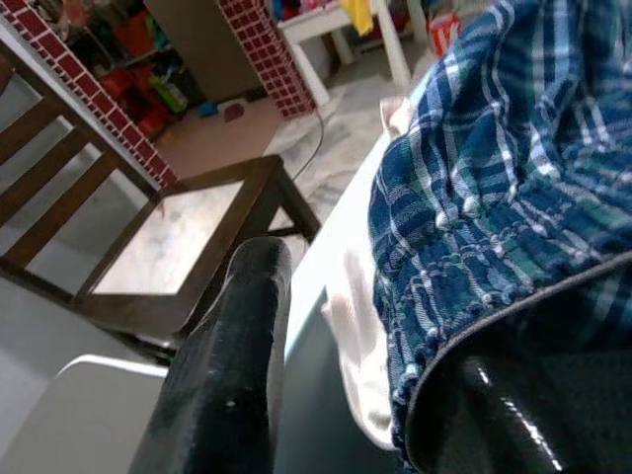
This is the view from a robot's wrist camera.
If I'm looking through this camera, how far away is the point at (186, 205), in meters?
0.909m, roughly.
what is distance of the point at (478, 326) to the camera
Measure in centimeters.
Looks like 6.8cm.
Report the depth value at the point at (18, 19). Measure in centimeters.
82.7cm or so.
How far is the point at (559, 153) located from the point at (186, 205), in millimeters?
Roughly 891mm in a straight line.
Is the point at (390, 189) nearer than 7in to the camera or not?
yes
